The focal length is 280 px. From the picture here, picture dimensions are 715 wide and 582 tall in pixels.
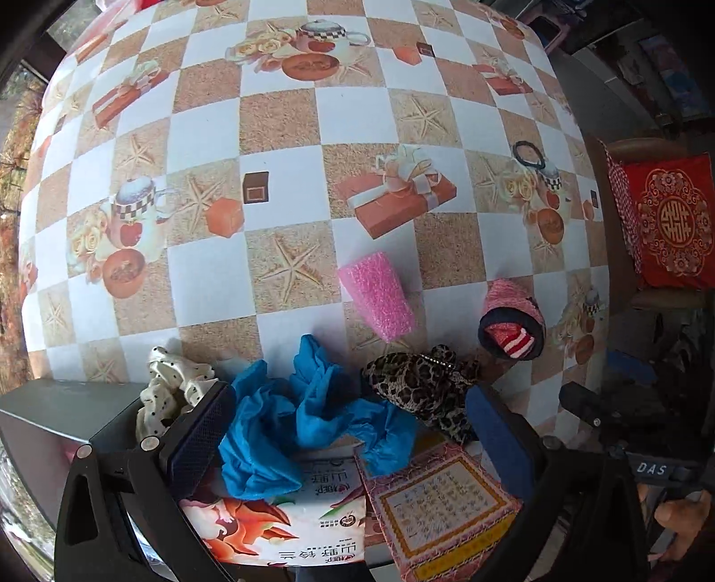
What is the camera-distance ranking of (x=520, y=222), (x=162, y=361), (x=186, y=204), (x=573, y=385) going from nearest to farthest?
1. (x=573, y=385)
2. (x=162, y=361)
3. (x=186, y=204)
4. (x=520, y=222)

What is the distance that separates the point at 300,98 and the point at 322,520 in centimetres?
33.2

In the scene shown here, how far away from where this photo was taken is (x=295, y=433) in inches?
6.03

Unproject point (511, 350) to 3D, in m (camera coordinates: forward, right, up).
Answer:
(0.193, 0.124, -0.046)

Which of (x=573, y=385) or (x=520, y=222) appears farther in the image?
(x=520, y=222)

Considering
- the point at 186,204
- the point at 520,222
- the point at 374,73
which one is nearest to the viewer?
the point at 186,204

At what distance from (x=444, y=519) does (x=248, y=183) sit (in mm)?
260

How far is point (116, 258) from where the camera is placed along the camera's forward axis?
0.164 metres

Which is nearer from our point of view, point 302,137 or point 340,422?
point 340,422

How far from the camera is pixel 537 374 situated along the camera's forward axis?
0.254 metres

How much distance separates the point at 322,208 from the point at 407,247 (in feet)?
0.240

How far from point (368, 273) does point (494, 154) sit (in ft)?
0.680

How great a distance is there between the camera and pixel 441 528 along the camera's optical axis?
10.5 cm

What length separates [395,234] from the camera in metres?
0.212

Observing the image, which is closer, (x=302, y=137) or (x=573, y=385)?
(x=573, y=385)

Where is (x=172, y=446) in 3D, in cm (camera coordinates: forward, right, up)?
(5.7, -5.4, -4.4)

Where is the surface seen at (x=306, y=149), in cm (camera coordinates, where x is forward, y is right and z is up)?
(19.4, -3.9, 11.1)

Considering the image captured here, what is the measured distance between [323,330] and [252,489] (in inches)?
4.87

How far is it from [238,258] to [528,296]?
237 mm

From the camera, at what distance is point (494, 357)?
23.7 centimetres

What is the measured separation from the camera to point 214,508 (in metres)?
0.130

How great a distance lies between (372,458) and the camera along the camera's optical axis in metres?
0.159

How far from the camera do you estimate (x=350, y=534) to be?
5.83 inches
